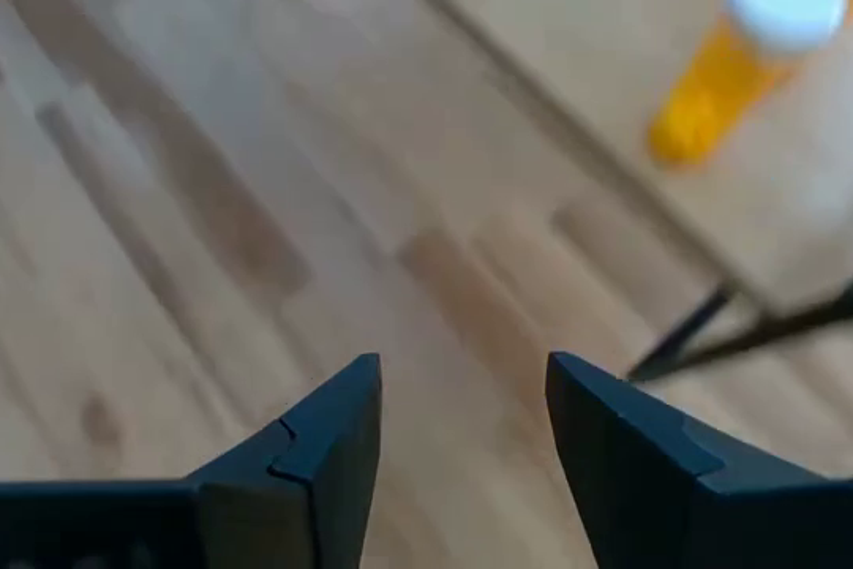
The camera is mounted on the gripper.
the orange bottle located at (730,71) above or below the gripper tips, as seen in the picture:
above
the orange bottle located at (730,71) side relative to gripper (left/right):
right
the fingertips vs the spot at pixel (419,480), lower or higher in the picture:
higher
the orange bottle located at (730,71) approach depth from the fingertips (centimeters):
6
